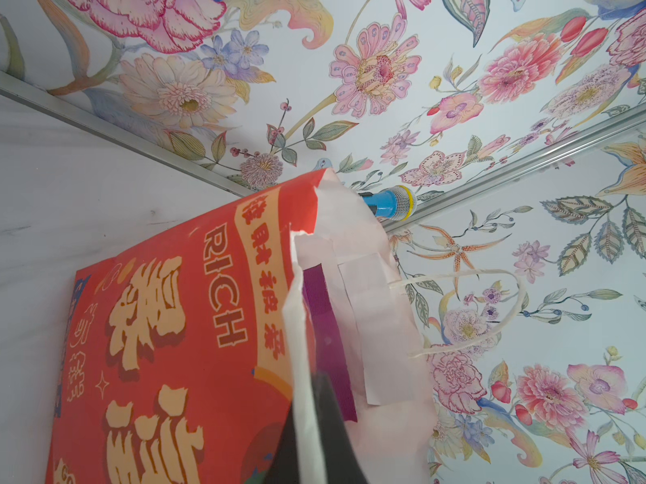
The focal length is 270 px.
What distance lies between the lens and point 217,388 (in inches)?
4.69

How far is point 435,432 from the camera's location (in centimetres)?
73.1

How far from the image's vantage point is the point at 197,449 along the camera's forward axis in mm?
121

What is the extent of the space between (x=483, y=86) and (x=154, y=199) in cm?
55.2

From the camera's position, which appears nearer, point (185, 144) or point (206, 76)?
point (206, 76)

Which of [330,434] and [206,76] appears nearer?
[330,434]

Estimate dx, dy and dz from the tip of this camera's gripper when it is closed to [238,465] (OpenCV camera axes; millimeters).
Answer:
(-28, 30, 9)

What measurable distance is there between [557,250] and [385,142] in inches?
19.20

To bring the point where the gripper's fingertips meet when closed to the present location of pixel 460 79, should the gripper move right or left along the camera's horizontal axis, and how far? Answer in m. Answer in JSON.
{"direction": "right", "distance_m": 0.229}

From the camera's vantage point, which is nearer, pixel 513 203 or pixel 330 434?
pixel 330 434

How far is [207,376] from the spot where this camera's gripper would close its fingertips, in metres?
0.057

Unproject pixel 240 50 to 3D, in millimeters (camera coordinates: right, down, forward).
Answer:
(-103, -221, 328)

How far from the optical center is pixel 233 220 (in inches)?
5.45

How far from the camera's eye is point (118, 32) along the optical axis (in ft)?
0.904

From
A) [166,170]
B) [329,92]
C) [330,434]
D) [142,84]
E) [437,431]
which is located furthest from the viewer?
[437,431]

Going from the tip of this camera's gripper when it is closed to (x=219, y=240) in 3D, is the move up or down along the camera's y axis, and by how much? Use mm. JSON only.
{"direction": "up", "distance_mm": 50}

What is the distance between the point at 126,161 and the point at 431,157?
58.3 cm

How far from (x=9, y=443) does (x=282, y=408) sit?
245 millimetres

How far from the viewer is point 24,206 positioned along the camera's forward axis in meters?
0.239

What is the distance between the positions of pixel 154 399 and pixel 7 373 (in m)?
0.163

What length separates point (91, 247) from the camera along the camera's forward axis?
27.2cm

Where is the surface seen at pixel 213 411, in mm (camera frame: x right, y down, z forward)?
(-48, 69, 118)

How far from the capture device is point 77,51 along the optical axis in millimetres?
279

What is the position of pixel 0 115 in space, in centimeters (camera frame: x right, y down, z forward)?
(-30.8, -11.3, 24.6)

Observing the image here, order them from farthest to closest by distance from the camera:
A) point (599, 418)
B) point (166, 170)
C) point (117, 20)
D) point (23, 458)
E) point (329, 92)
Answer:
point (599, 418)
point (329, 92)
point (166, 170)
point (117, 20)
point (23, 458)

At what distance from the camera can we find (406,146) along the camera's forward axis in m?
0.580

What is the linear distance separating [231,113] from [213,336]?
365 mm
